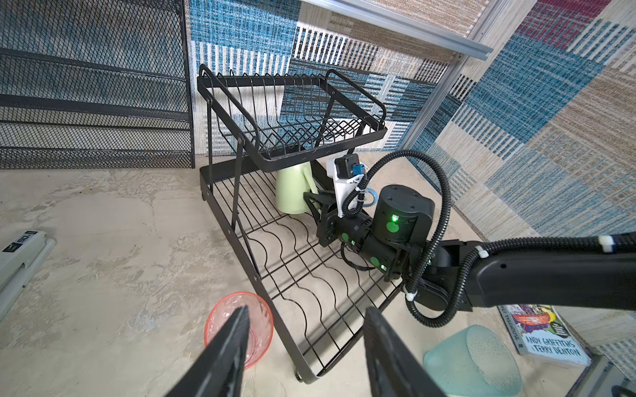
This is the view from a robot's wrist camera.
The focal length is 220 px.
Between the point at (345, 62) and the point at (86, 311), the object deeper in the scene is the point at (345, 62).
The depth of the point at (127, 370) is 29.0cm.
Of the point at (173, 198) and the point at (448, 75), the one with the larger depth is the point at (448, 75).
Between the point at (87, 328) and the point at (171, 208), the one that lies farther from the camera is the point at (171, 208).
